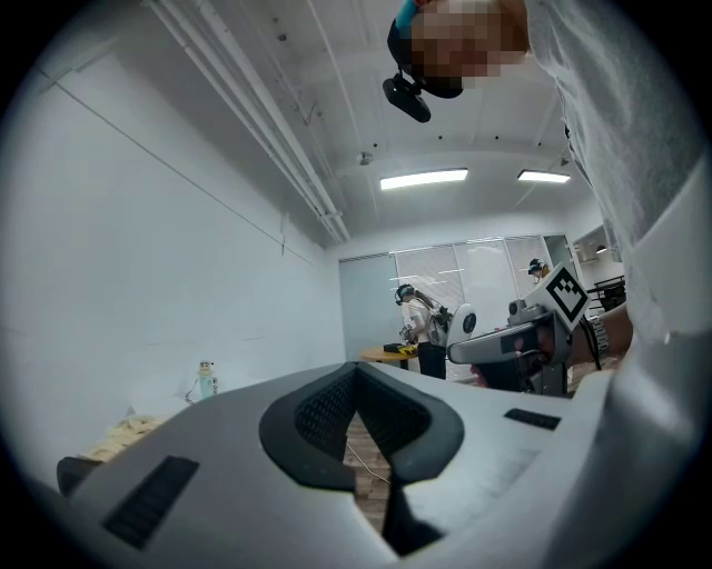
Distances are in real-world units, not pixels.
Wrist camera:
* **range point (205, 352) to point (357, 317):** 2.31 metres
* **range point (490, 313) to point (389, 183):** 2.67 metres
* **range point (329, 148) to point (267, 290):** 2.35 metres
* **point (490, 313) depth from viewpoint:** 2.45 metres
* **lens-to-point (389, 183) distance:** 1.98 metres
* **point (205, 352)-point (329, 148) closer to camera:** point (205, 352)
